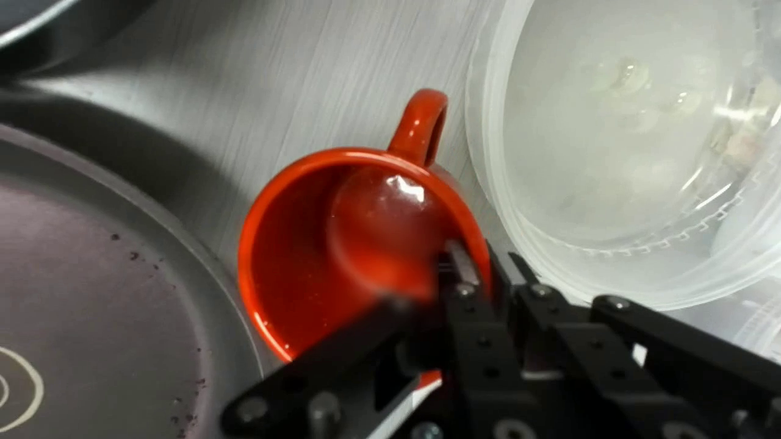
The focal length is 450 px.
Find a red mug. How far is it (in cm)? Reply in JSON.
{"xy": [359, 212], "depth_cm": 20.6}
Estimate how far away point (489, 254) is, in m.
0.158
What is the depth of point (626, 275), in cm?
32.7
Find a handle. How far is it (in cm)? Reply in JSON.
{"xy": [413, 145], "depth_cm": 15.7}
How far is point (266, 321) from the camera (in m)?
0.168
